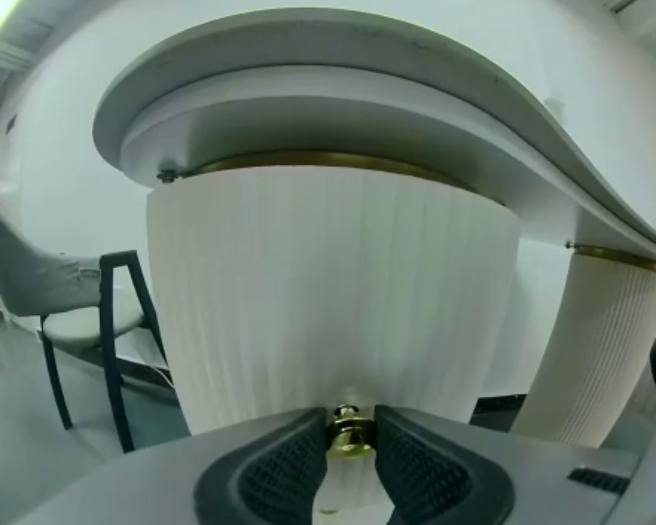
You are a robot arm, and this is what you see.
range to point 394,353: 99 millimeters.
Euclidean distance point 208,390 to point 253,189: 108 millimeters.
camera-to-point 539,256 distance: 636 millimeters.
